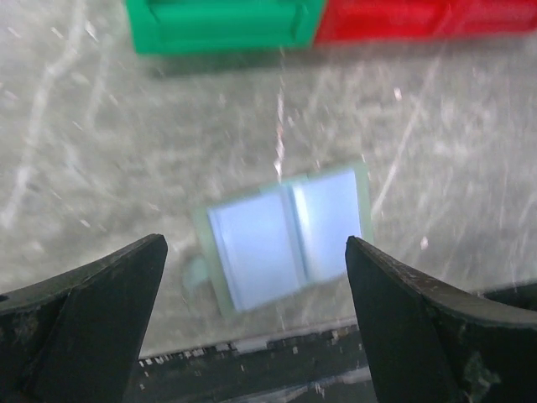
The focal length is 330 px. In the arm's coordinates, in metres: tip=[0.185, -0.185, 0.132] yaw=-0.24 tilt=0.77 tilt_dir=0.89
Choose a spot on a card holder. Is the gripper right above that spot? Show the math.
Card holder: pixel (289, 235)
Going straight down, the gripper lands at: (212, 200)
Gap right in the image: about 0.063 m
Gap up in the image: about -0.033 m
Image right, in the arm's axes = (cos(yaw), sin(yaw)) = (cos(-0.24), sin(-0.24)) = (0.971, -0.238)
Image up, in the arm's axes = (-sin(yaw), cos(yaw)) = (0.238, 0.971)
Move = gap right * image right + gap up * image up = 0.063 * (0.971, -0.238) + (-0.033) * (0.238, 0.971) = (0.053, -0.047) m
New position = tip + move = (0.185, -0.185) + (0.053, -0.047) = (0.238, -0.232) m
Distance to move = sqrt(0.053^2 + (-0.047)^2) = 0.071 m
Lined up (within 0.02 m)? 0.071 >= 0.02, so no
